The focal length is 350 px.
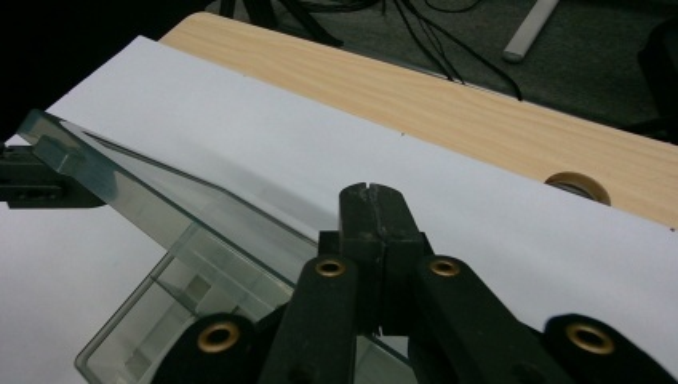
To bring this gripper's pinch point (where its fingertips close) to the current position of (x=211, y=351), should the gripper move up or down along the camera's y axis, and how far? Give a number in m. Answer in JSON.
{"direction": "down", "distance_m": 0.017}

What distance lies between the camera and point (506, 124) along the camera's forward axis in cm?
32.8

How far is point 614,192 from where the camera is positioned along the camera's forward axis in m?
0.277

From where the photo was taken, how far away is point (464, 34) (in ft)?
4.386

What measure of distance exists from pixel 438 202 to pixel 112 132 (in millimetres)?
352

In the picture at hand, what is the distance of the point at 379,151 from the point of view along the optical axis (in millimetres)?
309

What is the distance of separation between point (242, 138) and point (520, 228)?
0.848 ft

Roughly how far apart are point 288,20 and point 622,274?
5.402 ft

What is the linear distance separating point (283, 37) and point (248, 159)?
0.212 m

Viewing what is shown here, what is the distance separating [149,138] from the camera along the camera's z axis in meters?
0.365

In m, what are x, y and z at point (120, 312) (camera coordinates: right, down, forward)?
(-0.144, 0.080, 0.229)

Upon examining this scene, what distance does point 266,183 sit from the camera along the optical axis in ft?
1.022

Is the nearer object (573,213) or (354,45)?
(573,213)

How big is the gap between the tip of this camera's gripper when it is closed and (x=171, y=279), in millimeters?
180

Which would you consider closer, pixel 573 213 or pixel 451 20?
pixel 573 213

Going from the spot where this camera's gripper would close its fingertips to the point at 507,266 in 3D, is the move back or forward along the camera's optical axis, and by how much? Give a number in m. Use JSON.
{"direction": "forward", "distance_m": 0.127}

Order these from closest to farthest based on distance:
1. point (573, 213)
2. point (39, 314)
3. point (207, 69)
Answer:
point (573, 213)
point (39, 314)
point (207, 69)

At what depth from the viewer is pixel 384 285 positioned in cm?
8.1

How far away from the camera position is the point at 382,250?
0.266 ft

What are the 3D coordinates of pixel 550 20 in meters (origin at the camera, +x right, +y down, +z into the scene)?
(0.804, -0.650, 1.297)

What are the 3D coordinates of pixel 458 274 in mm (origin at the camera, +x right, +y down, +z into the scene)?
(25, 17, 70)

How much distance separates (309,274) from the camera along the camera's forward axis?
70mm

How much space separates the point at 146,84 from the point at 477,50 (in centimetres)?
121.4

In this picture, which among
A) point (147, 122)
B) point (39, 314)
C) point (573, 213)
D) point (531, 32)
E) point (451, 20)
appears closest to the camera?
point (573, 213)

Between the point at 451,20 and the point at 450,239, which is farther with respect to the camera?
the point at 451,20

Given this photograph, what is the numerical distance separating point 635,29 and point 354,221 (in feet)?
5.352

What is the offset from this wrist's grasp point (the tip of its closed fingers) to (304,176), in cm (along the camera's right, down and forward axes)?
(-3.8, -2.2, 19.6)
